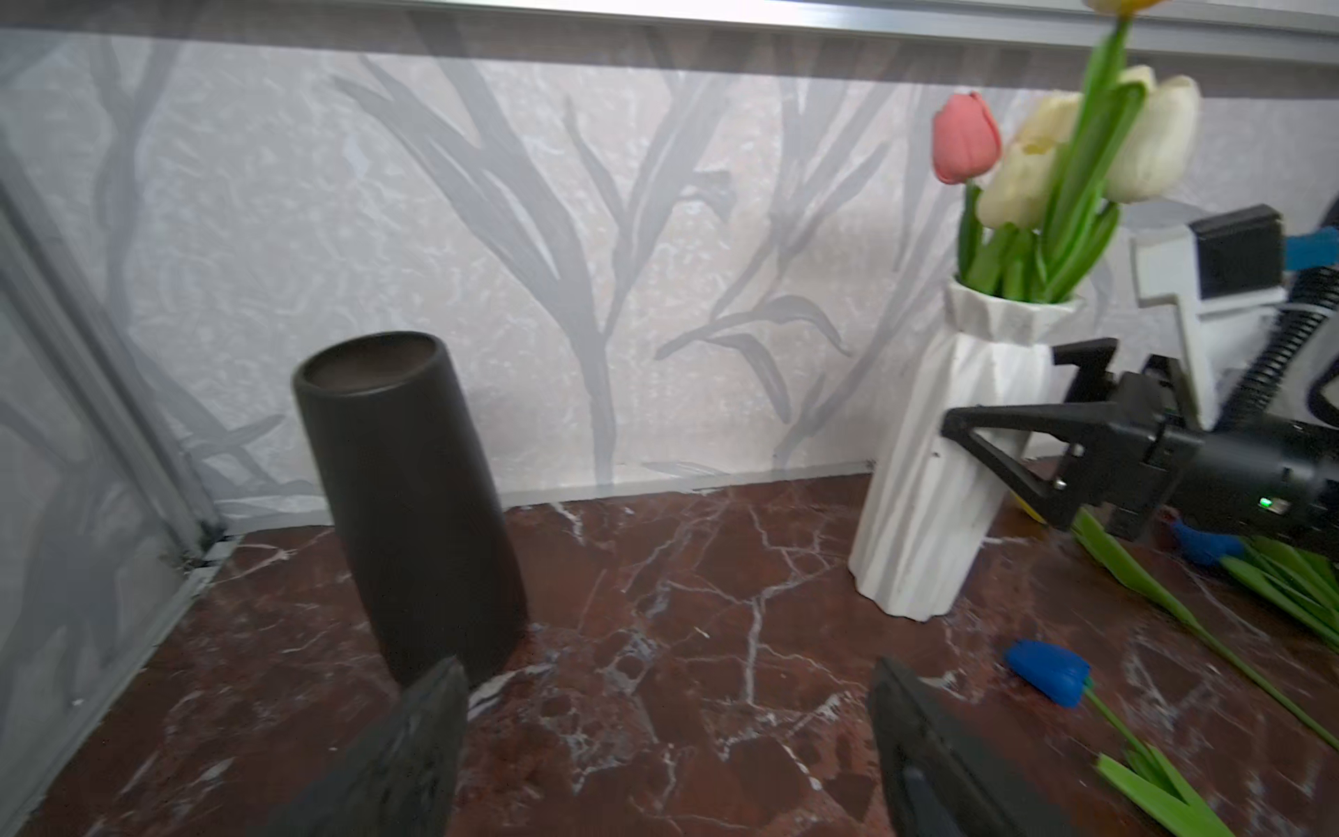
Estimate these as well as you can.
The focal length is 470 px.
If this photo were mirrored horizontally, which would appear on the left, the black vase near <392, 437> or the white ribbed vase near <932, 503>? The white ribbed vase.
Suppose the black vase near <392, 437> is moved to where the white ribbed vase near <932, 503> now sits. Which way does it go in the image, left or right? Right.
